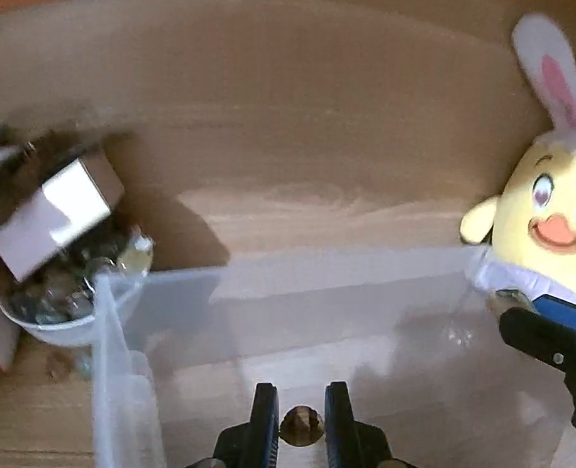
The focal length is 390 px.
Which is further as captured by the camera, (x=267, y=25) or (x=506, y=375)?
(x=506, y=375)

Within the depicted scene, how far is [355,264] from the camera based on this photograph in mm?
220

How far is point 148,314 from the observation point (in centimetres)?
19.2

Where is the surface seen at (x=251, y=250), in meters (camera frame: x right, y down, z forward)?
(-0.030, 0.013, 0.318)

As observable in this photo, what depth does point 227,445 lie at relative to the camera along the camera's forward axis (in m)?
0.082

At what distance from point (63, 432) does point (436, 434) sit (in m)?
0.228

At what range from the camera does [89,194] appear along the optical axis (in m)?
0.183

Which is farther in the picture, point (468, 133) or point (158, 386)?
point (468, 133)

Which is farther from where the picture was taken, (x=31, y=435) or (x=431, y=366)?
(x=431, y=366)

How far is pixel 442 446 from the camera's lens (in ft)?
0.645

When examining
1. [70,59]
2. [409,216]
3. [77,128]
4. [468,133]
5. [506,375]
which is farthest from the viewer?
[409,216]

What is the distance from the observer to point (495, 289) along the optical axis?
0.257 meters

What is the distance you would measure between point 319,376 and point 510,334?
12.6cm

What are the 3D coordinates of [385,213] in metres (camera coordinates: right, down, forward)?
(0.084, -0.019, 0.332)

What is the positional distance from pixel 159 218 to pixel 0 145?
134 mm

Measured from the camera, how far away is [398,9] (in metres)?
0.230

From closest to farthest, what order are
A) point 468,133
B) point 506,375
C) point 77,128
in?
point 77,128 → point 506,375 → point 468,133

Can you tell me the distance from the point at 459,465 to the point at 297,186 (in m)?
0.228

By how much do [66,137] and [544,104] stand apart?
380 mm

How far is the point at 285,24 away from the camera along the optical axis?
0.224 meters

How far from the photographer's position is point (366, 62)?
0.251 metres

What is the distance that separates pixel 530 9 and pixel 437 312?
0.273 metres

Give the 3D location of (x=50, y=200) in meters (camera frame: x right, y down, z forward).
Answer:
(-0.124, -0.022, 0.176)
